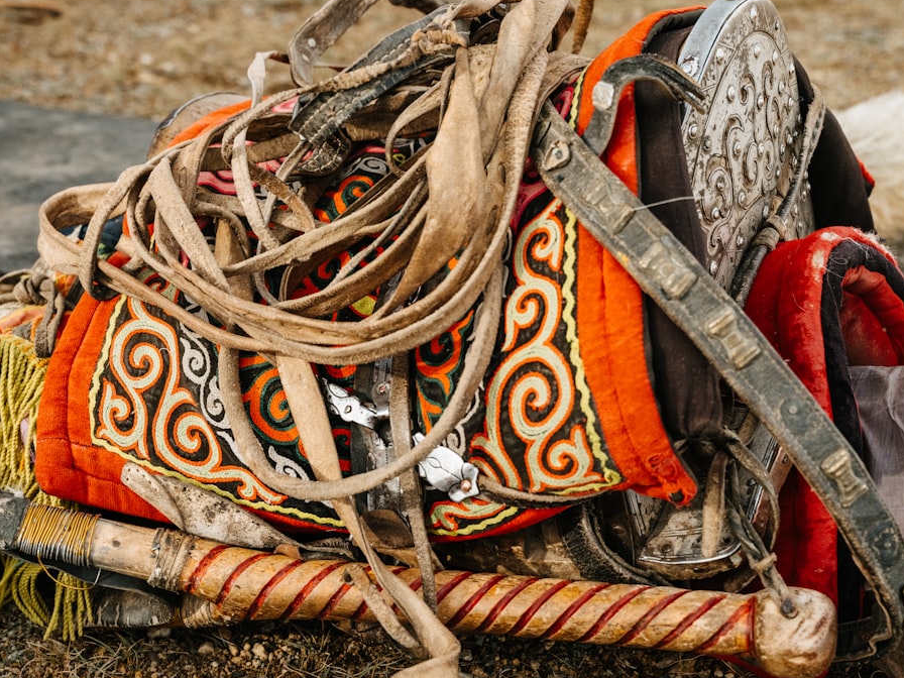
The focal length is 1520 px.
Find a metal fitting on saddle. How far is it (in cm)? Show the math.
Position in the image: (448, 472)
Opposite edges: (413, 440), (476, 494)
Size in the image = √((476 - 413)² + (494 - 440)²) = 83 px
Actual size ≈ 5.2 cm
Depth = focal length × actual size / size in the image = 1520 × 5.2 / 83 = 95.2 cm
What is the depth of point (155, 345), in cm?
100.1
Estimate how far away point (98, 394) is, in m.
1.012
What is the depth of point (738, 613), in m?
0.904
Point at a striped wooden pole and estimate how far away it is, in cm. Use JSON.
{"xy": [457, 589], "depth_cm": 96.3}
